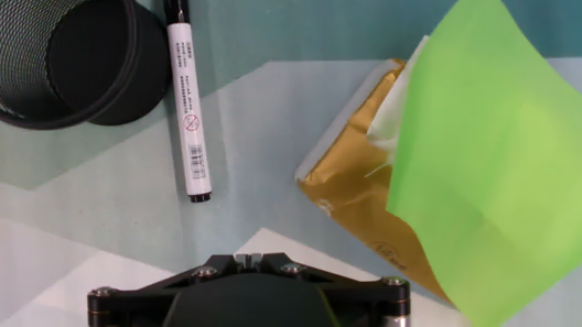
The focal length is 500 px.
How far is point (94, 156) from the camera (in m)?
0.328
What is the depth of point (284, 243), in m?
0.324
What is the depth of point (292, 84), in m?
0.323
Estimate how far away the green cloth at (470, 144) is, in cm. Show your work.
Real size ≈ 13.0 cm
Edge pixels: (411, 81), (581, 263)
Size in pixels = sqrt((581 - 411)^2 + (263 - 81)^2) = 249 px
Distance = focal length * real size / size in pixels = 500 * 13.0 / 249 = 26.1 cm
